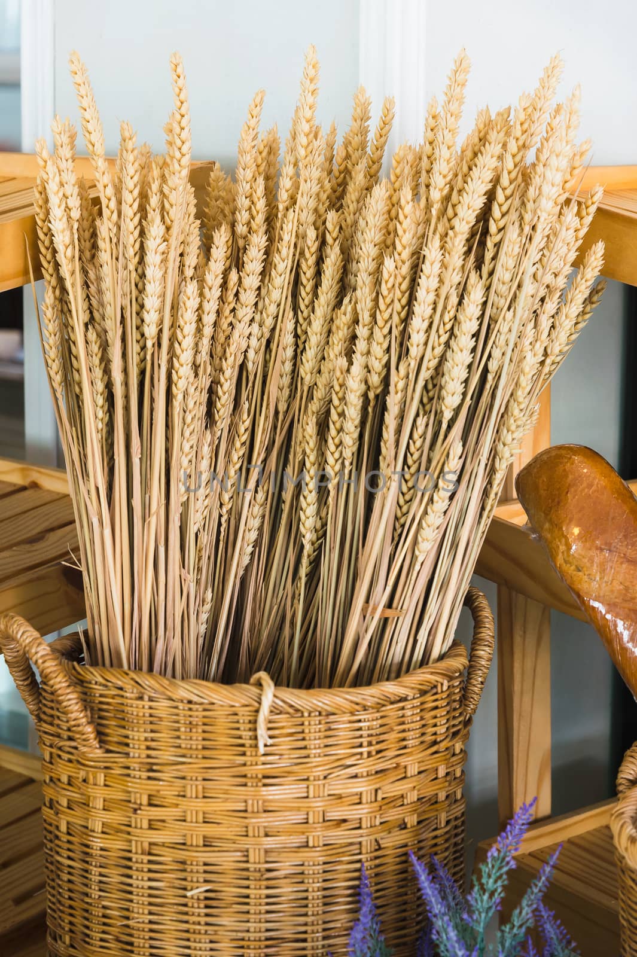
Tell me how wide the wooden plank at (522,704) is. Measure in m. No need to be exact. 0.05 meters
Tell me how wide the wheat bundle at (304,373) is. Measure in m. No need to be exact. 0.39 meters
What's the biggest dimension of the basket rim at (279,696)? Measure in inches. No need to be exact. 11 inches
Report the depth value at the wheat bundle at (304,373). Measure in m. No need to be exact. 1.10 meters
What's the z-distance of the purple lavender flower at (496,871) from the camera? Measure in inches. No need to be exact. 40 inches
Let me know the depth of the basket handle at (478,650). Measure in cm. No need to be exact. 116 centimeters
